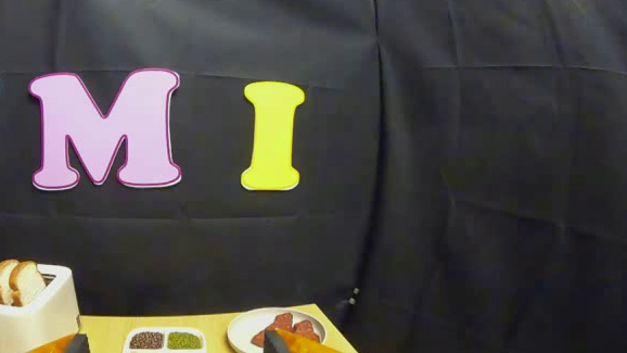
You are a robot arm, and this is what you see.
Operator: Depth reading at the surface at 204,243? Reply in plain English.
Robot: The surface at 204,243 is at a depth of 80.6 cm.
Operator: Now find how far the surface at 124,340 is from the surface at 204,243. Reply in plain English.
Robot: Straight-line distance, the surface at 204,243 to the surface at 124,340: 33.5 cm.
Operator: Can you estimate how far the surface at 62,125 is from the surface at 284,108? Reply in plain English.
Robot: Taking depth into account, the surface at 284,108 and the surface at 62,125 are 55.1 cm apart.
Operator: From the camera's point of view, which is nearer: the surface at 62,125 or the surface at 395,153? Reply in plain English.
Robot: The nearer to the camera, of the surface at 62,125 and the surface at 395,153, is the surface at 62,125.
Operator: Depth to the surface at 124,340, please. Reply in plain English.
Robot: From where the picture was taken, the surface at 124,340 is about 54.1 cm away.
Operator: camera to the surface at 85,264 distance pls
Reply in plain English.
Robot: The surface at 85,264 appears at a camera distance of 66.1 cm.
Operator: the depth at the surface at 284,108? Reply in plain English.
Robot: From the viewpoint of this photo, the surface at 284,108 is 88.6 cm away.
